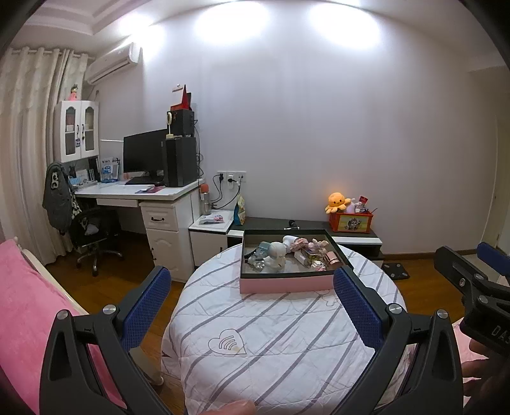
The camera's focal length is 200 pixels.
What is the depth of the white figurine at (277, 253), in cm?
47.9
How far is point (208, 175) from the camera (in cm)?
168.5
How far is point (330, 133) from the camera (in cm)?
140.4
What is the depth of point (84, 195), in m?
1.34
